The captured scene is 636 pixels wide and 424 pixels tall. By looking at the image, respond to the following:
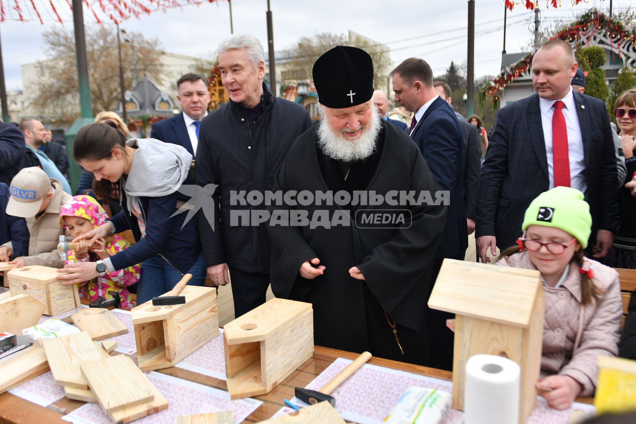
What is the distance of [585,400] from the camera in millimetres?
1408

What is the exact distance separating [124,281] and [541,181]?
259 cm

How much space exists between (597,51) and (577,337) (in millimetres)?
10763

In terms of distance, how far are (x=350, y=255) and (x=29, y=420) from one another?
134cm

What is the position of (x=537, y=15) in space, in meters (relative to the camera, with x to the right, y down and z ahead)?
(8.28, -7.41, 17.47)

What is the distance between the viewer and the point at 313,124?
2546 mm

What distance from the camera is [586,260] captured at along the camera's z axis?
67.2 inches

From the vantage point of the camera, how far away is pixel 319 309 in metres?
2.16

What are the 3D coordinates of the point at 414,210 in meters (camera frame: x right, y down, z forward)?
(0.44, -0.01, 2.13)

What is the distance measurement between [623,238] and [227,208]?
2852 mm

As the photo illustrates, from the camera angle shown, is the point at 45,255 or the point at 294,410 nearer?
the point at 294,410

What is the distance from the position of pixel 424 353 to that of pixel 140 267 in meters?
1.71

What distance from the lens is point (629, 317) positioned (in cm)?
154

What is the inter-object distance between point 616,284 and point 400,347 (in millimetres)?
927

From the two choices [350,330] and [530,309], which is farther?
[350,330]

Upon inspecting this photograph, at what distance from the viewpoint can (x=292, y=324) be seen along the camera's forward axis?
159cm

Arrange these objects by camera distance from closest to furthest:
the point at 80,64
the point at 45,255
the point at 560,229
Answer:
the point at 560,229 → the point at 45,255 → the point at 80,64

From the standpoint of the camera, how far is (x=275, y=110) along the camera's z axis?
2678mm

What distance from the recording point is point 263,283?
2732mm

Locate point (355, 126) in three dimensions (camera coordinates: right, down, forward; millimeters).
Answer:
(176, -401, 2160)

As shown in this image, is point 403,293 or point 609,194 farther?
point 609,194

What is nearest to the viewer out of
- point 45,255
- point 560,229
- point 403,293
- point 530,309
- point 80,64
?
point 530,309

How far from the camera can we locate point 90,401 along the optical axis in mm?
1462
